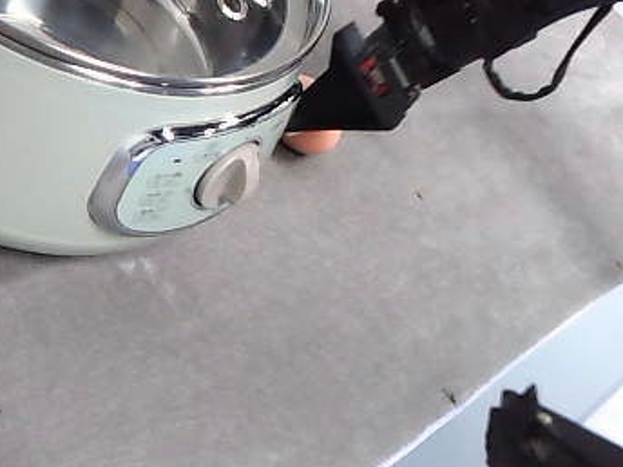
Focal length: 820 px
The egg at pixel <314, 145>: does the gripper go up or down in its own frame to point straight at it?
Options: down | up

down

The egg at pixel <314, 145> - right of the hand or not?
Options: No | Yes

Yes

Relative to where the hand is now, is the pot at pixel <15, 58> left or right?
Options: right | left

left

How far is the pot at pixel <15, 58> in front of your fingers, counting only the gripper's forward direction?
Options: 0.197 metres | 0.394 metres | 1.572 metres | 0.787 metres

0.197 metres

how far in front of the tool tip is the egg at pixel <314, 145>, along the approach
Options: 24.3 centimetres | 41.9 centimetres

41.9 centimetres

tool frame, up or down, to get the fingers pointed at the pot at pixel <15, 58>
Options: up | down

up

